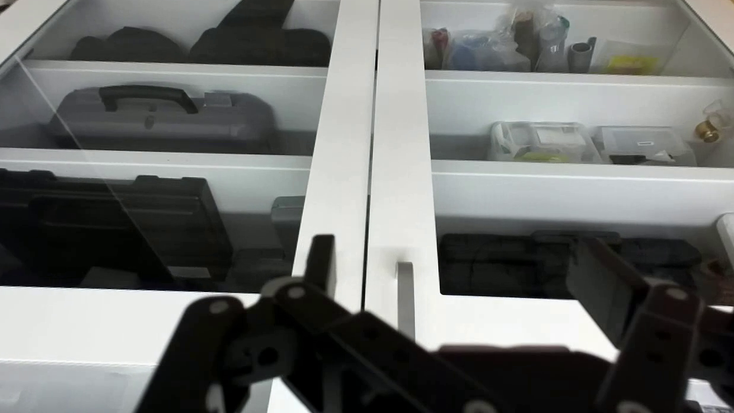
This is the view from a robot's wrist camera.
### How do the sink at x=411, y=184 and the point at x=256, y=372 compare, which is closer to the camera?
No sink in this image

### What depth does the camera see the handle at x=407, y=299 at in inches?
13.5

